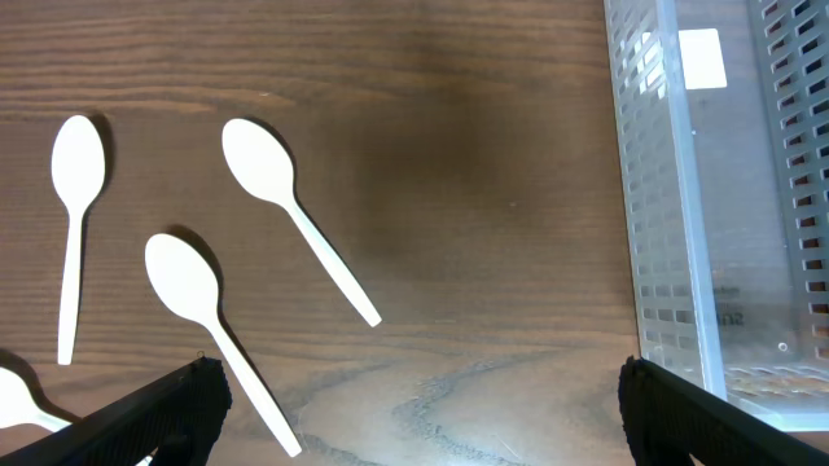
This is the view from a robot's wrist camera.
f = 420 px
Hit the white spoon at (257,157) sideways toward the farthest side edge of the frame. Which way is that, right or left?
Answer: right
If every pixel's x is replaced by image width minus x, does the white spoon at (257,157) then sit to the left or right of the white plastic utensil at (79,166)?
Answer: left
